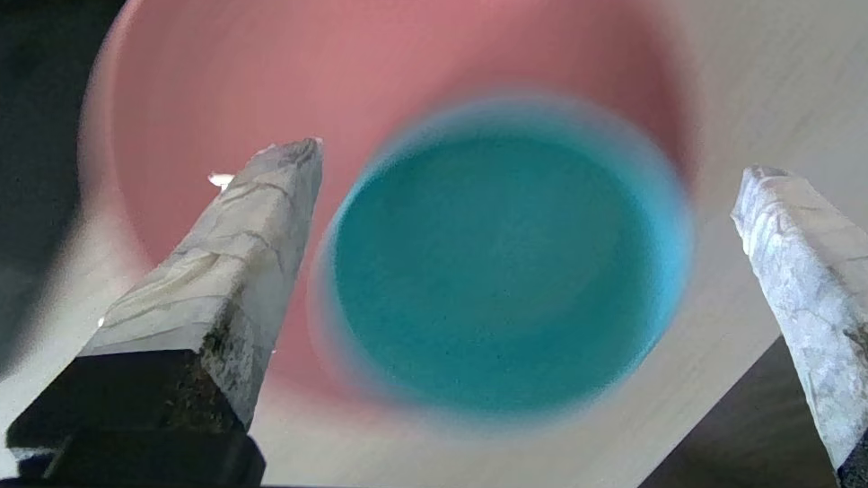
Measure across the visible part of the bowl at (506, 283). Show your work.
True span ≈ 11.4 cm
Edges: (506, 101), (506, 417)
Span in pixels = 417 - 101 = 316 px
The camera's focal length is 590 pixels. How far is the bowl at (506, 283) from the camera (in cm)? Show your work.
Distance from the camera = focal length × true span / span in pixels = 590 × 11.4 / 316 = 21.3 cm
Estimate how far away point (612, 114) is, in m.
0.218
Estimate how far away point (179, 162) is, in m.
0.208
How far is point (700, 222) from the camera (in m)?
0.245
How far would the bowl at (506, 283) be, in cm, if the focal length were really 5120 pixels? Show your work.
Distance from the camera = focal length × true span / span in pixels = 5120 × 11.4 / 316 = 184.7 cm
